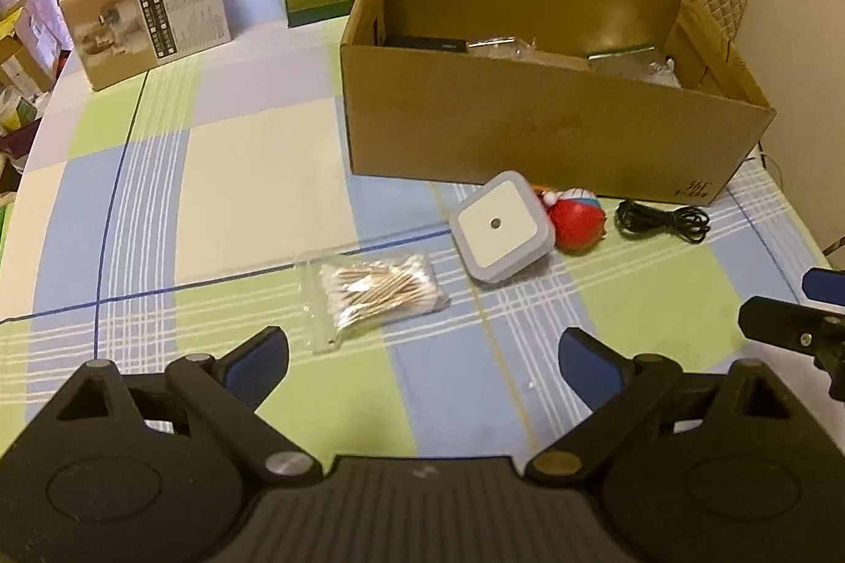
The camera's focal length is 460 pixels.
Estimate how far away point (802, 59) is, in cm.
65.7
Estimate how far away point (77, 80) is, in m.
0.434
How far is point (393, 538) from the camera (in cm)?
4.6
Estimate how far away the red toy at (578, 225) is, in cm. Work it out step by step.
Physical size ≈ 4.6 cm
Edges: (568, 190), (586, 249)
Apparent size = √((586 − 568)² + (249 − 190)²) = 62 px
Depth = focal length × physical size ÷ apparent size = 460 × 4.6 ÷ 62 = 34.1 cm
